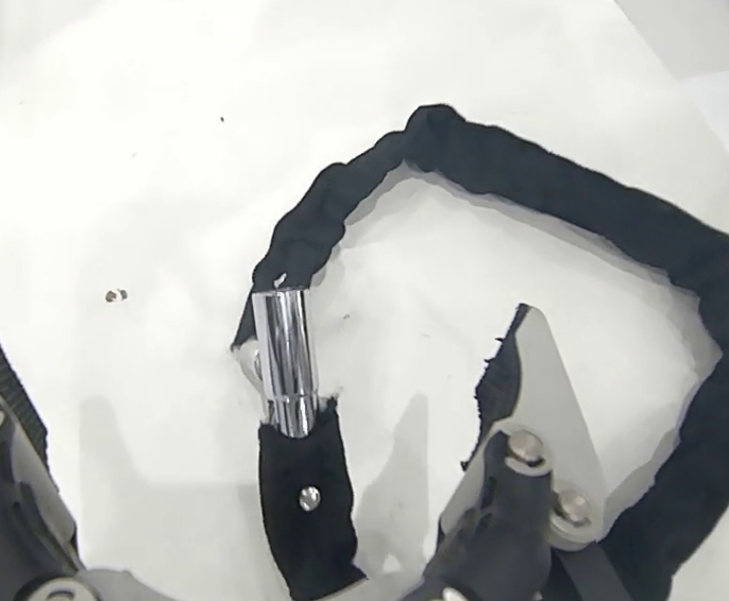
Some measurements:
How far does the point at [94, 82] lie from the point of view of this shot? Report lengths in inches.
9.5
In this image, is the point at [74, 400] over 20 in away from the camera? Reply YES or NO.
NO.
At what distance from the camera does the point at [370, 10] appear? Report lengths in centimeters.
28.4
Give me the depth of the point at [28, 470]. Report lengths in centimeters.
7.4
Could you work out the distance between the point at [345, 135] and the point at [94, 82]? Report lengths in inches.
5.4
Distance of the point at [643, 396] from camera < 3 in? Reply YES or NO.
NO.
